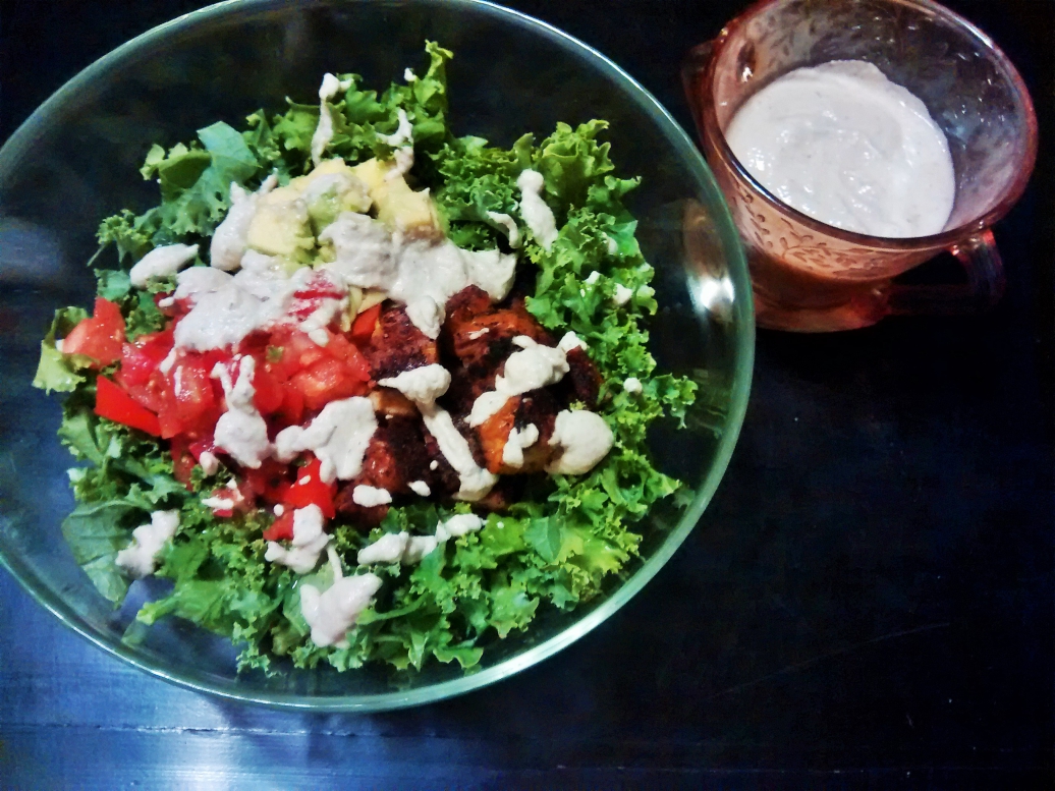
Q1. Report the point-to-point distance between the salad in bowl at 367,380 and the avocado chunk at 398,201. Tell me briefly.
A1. About 57 mm apart.

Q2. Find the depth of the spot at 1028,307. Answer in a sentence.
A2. The spot at 1028,307 sits about 415 mm away.

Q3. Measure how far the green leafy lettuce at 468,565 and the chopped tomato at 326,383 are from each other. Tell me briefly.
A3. Around 69 mm, point to point.

